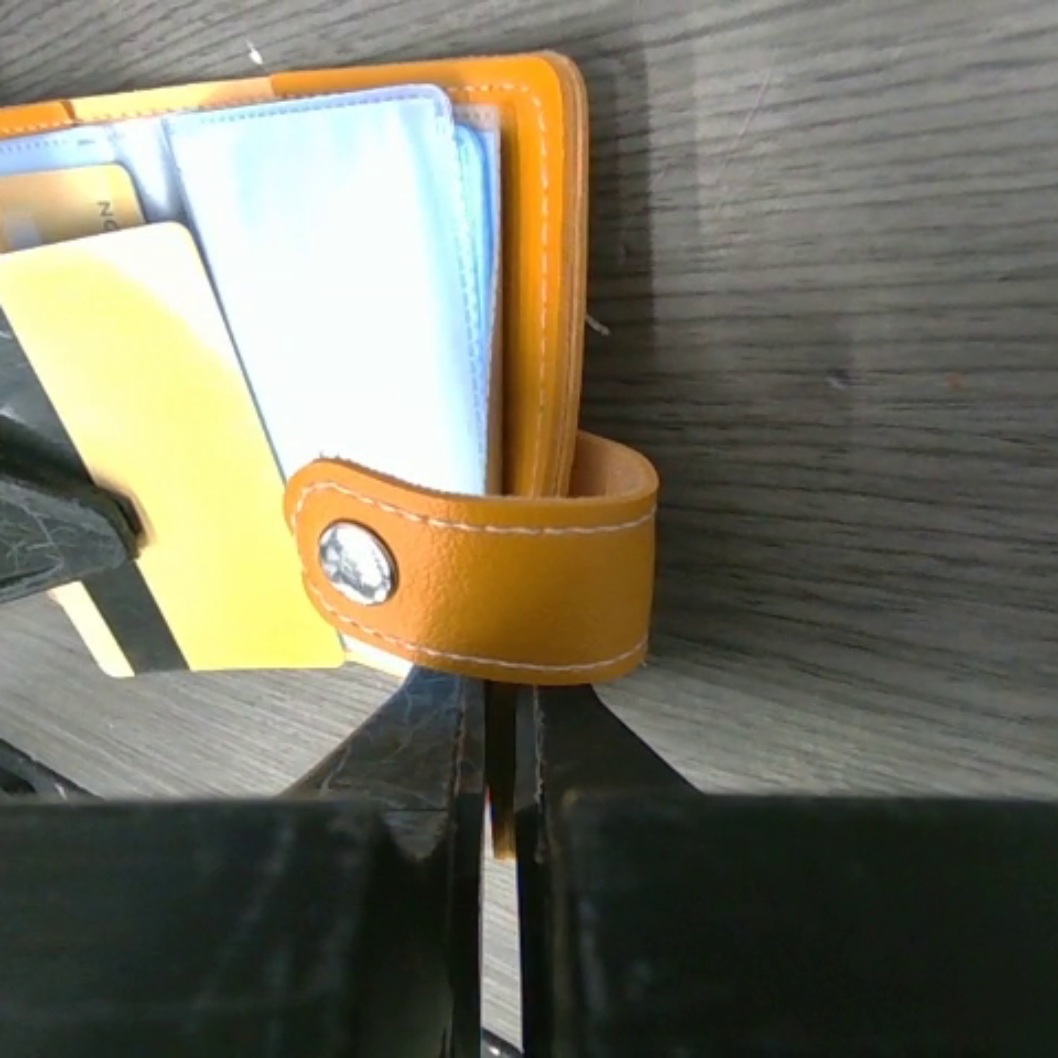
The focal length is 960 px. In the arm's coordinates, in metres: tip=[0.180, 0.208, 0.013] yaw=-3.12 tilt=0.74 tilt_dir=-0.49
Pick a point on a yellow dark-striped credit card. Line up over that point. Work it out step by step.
Yellow dark-striped credit card: at (65, 336)
Spot straight below the gripper: (527, 625)
Gap right in the image ~ -0.065 m
Gap up in the image ~ 0.043 m
Image right, in the arm's axes = (cos(yaw), sin(yaw)) = (cos(-3.12), sin(-3.12)) = (-1.000, -0.022)
Image up, in the arm's axes = (-sin(yaw), cos(yaw)) = (0.022, -1.000)
Move = gap right * image right + gap up * image up = -0.065 * (-1.000, -0.022) + 0.043 * (0.022, -1.000) = (0.066, -0.042) m
New position = tip + move = (0.180, 0.208) + (0.066, -0.042) = (0.246, 0.166) m
Length of the move = sqrt(0.066**2 + (-0.042)**2) = 0.078 m
Lined up before moving (within 0.02 m)? 0.078 >= 0.02, so no
